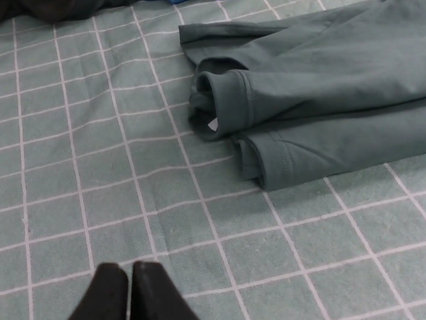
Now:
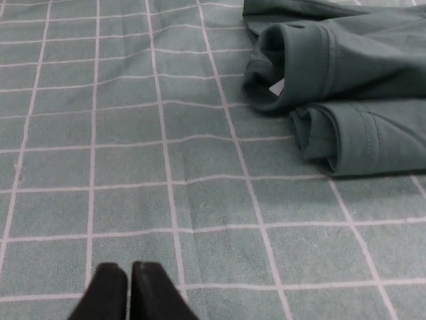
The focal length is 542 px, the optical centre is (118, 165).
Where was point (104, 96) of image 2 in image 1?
[79, 142]
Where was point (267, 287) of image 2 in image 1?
[226, 289]
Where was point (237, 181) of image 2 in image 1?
[195, 205]
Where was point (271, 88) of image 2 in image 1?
[209, 125]
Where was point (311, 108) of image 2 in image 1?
[241, 139]
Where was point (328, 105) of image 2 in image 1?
[252, 137]
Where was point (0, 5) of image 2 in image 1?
out of view
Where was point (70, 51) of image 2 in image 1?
[43, 100]
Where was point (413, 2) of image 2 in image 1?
[321, 4]
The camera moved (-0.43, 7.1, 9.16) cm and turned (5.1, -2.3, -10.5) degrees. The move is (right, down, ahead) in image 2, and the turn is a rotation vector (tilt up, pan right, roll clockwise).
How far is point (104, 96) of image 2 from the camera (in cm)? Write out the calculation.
Match in image 1: (79, 142)
Lens distortion: small
Without the rotation = (79, 142) rotated by (-5.1, 2.3, 10.5) degrees = (101, 185)
Disparity in y = 185 - 96 = 89 px
Pixels from centre = 185 - 165 = 20 px
Depth = (focal length * move down - pixels from centre * move ahead) / disparity = (542 * 7.1 - 20 * 9.16) / 89 = (3848.2 - 183.2) / 89 = 3665 / 89 = 41.2 cm
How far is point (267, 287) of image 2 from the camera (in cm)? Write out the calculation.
Match in image 1: (226, 289)
Lens distortion: small
Without the rotation = (226, 289) rotated by (-5.1, 2.3, 10.5) degrees = (222, 362)
Disparity in y = 362 - 287 = 75 px
Pixels from centre = 362 - 165 = 197 px
Depth = (focal length * move down - pixels from centre * move ahead) / disparity = (542 * 7.1 - 197 * 9.16) / 75 = (3848.2 - 1804.52) / 75 = 2043.68 / 75 = 27.2 cm
